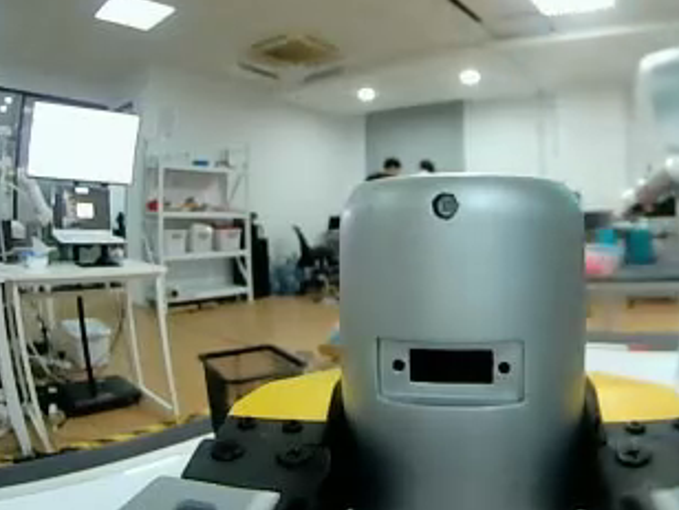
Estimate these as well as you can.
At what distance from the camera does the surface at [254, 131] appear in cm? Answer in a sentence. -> Seen from the camera, the surface at [254, 131] lies at a depth of 555 cm.
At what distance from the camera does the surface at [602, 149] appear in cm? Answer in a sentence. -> Seen from the camera, the surface at [602, 149] lies at a depth of 455 cm.
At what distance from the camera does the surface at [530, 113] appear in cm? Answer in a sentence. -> Seen from the camera, the surface at [530, 113] lies at a depth of 501 cm.
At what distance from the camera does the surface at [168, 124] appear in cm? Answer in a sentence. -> Seen from the camera, the surface at [168, 124] lies at a depth of 486 cm.
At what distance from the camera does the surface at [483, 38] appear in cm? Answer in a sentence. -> Seen from the camera, the surface at [483, 38] lies at a depth of 373 cm.
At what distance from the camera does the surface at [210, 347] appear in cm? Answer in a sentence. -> Seen from the camera, the surface at [210, 347] lies at a depth of 344 cm.
